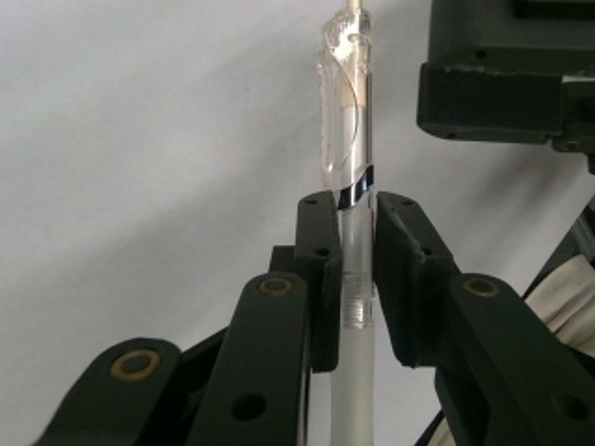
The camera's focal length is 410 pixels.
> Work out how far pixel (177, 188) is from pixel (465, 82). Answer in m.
Approximately 0.096 m.
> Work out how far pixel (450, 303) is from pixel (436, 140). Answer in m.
Approximately 0.124 m.
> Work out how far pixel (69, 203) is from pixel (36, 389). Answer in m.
Approximately 0.052 m.
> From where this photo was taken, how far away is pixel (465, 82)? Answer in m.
Looks like 0.118 m.
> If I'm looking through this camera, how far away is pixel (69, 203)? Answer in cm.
About 12.3 cm from the camera.
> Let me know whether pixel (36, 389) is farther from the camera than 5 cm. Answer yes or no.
Yes.
